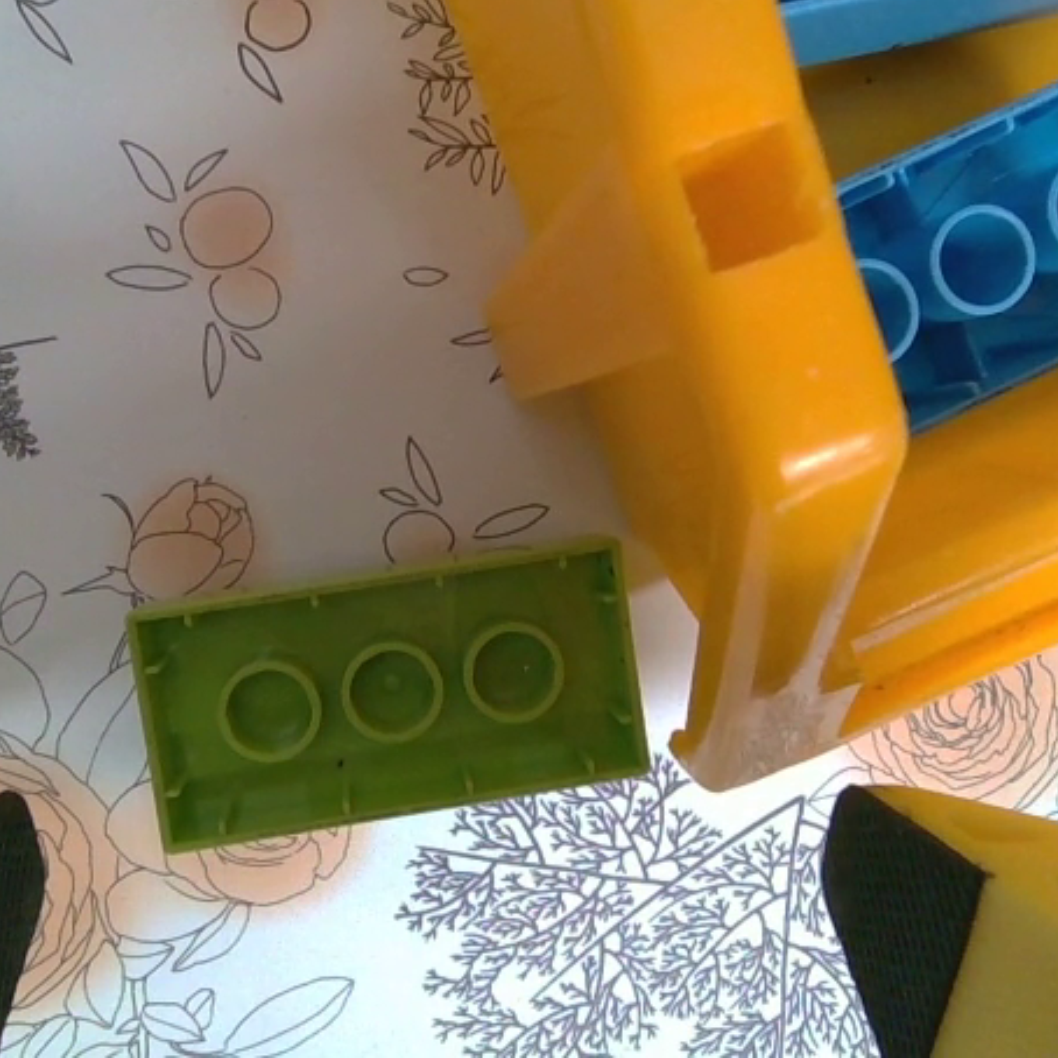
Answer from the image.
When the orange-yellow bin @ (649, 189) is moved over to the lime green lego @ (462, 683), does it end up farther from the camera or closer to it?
Farther
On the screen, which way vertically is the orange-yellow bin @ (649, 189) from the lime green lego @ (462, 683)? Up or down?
Up
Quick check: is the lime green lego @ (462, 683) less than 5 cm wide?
Yes
